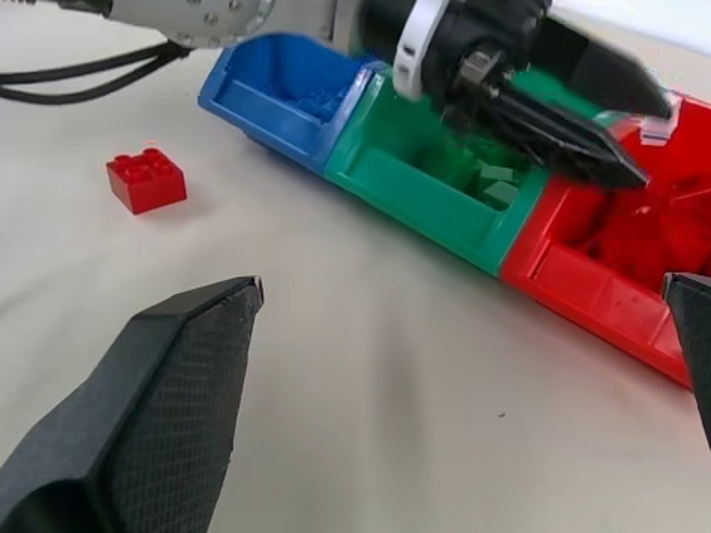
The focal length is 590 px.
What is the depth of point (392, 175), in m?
0.320
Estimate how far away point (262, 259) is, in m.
0.307
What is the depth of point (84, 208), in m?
0.326
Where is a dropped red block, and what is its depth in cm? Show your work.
Position in the image: (145, 181)
Edge pixels: (113, 189), (182, 170)
Size in pixels = sqrt((182 - 113)^2 + (189 - 170)^2) = 72 px
Physical size: about 4.0 cm
Distance from the camera = focal length * physical size / size in pixels = 590 * 4.0 / 72 = 32.8 cm
